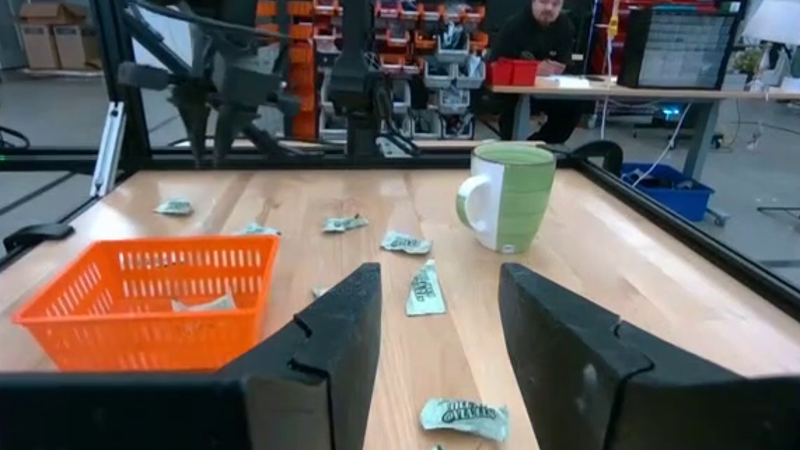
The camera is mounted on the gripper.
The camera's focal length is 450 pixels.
Centring the orange slotted plastic bin at column 101, row 320 horizontally in the frame: does it need to travel right or left?
Answer:
right
The orange slotted plastic bin at column 101, row 320 stays put; if you carried the cup there, would you move it right or left across the image?
Answer:
left
Using the cup as the anchor, which vertical direction in the image is the orange slotted plastic bin at column 101, row 320? Answer up or down.
Answer:
down
If the fingers spread to 0.06 m, is the cup too wide for them? (Y/N)
Answer:
Y
Judging by depth from the camera, is the cup closer or farther than the orange slotted plastic bin at column 101, row 320?
Answer:
farther
